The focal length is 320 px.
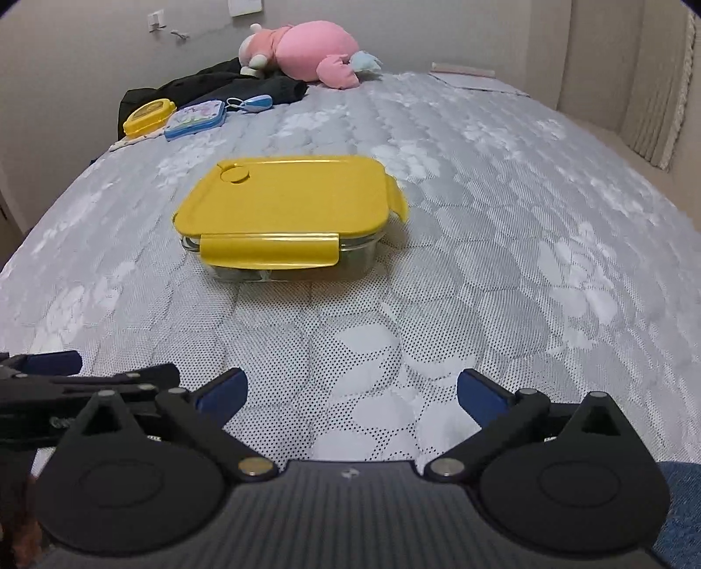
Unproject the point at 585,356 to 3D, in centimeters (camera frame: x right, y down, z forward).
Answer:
(21.0, 5.4, 23.3)

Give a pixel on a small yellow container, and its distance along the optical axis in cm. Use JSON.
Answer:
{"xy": [147, 116], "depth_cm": 65.9}

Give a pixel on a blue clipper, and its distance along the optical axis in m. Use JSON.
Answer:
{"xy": [256, 104], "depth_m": 0.672}

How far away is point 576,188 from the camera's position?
0.42 m

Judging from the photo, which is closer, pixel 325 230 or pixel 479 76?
pixel 325 230

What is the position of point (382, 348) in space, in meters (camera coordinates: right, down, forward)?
(0.025, 0.040, 0.250)

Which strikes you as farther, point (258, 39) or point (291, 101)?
point (258, 39)

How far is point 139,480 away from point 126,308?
0.31m

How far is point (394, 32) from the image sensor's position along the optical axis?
947 millimetres

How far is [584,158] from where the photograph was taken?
0.52 metres

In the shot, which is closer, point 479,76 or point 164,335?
point 164,335

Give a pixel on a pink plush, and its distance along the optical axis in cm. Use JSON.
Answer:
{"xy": [311, 50], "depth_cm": 77.4}

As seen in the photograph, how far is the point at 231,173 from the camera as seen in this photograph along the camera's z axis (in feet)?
1.06

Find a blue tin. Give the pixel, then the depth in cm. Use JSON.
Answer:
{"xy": [196, 118], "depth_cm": 62.6}

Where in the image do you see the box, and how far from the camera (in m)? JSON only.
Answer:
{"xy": [285, 263], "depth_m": 0.252}

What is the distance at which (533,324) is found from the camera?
0.26 meters

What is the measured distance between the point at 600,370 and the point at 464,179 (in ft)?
1.04

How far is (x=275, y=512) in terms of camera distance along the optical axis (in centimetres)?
4.5

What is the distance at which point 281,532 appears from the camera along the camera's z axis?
0.04m

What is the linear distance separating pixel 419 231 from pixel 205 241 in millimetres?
221

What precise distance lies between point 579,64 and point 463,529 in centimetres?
174.5

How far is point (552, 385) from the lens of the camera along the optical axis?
21.9cm
